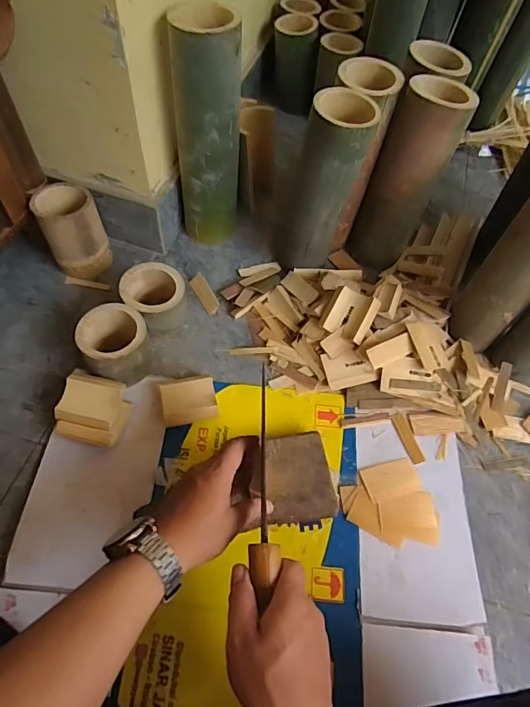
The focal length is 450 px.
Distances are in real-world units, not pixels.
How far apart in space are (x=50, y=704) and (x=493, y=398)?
0.609 metres

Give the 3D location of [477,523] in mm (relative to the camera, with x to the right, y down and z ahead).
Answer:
(267, 214, 567)

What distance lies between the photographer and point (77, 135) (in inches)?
25.89

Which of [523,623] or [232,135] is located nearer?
[523,623]

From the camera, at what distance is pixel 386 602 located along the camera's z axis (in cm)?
51.5

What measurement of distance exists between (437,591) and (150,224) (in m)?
0.651

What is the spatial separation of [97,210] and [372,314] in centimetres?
44.8

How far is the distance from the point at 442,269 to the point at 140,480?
577 millimetres

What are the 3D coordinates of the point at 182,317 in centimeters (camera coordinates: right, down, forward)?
(-12.5, -5.4, 68.4)

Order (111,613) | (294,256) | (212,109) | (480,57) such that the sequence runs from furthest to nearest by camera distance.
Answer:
1. (480,57)
2. (294,256)
3. (212,109)
4. (111,613)

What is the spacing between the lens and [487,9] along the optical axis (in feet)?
2.690

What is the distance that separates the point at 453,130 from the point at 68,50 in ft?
1.620

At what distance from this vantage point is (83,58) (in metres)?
0.552

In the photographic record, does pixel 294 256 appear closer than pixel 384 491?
No

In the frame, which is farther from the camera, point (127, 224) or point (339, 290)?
point (127, 224)

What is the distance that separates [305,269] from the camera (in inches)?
29.68

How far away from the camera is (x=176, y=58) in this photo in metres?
0.573

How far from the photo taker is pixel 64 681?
0.284 meters

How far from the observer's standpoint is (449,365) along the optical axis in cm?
65.7

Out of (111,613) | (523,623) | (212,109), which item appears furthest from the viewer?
(212,109)

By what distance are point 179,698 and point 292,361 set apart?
0.421 m

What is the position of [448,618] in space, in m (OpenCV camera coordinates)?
(0.206, 0.298, 0.507)

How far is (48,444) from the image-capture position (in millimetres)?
576
